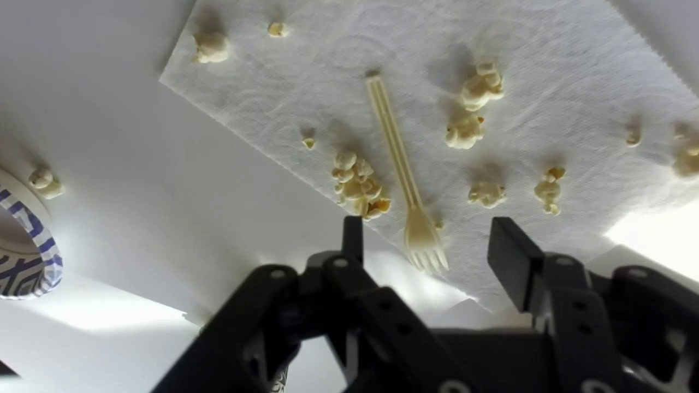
Depth reading at the dimpled paper napkin seen at (327, 92) in metres? A rough figure will do. Format: JSON
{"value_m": 0.22}
How far is point (623, 102) from me, looking through this camera in metres? A rough figure will do. Format: JSON
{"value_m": 0.20}
Need depth of point (346, 103) from the camera. Answer in metres. A rough figure will do. Format: JSON
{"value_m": 0.23}
